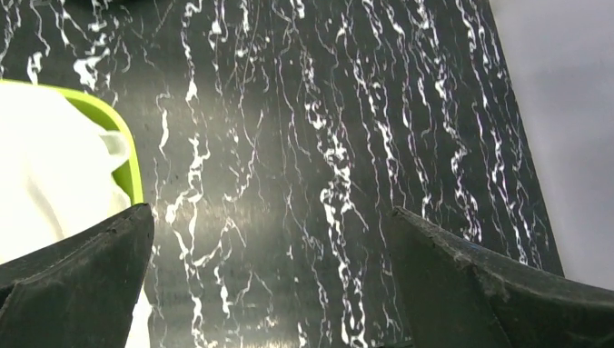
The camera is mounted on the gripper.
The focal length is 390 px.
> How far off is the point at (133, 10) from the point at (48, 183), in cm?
It's about 30.2 centimeters.
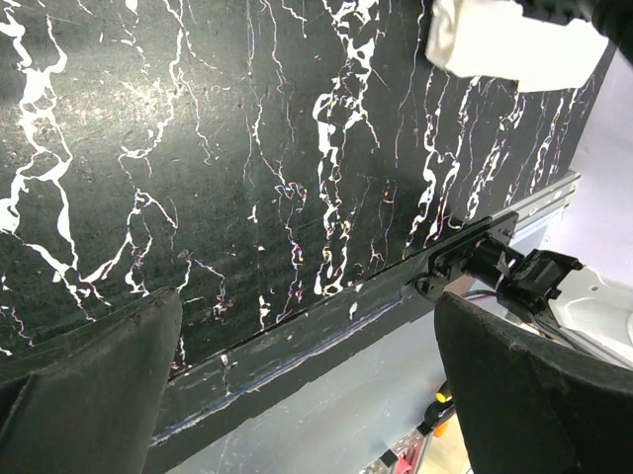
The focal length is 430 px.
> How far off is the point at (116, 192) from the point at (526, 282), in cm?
It's about 47.6 centimeters.
